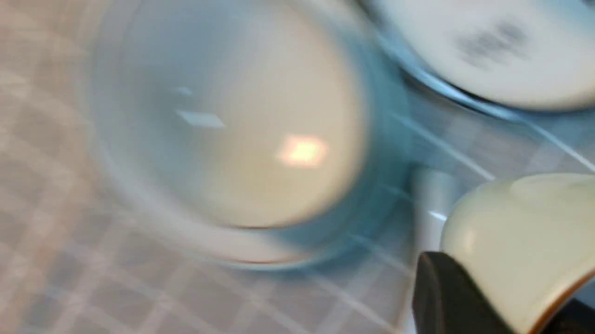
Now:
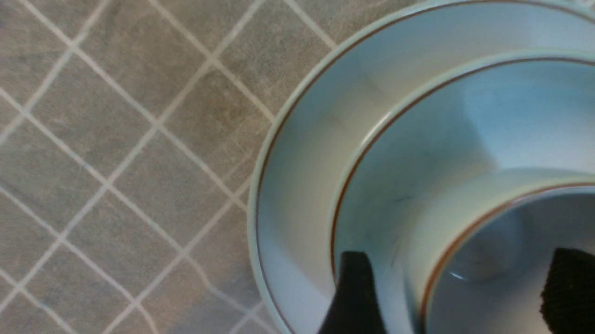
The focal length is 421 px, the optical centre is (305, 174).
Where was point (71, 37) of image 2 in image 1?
out of view
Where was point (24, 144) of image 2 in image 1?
out of view
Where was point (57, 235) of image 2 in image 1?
out of view
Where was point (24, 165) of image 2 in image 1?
out of view
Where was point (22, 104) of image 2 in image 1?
out of view
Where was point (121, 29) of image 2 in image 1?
out of view
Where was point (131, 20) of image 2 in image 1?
out of view
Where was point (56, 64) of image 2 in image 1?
out of view
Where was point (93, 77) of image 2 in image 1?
out of view
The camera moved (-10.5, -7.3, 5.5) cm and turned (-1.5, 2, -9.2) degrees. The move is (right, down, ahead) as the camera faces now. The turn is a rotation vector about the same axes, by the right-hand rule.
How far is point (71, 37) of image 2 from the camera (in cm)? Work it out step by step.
In image 1: out of view, so can't triangulate
Estimated depth: about 18.4 cm
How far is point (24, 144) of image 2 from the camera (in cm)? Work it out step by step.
In image 1: out of view, so can't triangulate
Estimated depth: about 19.8 cm
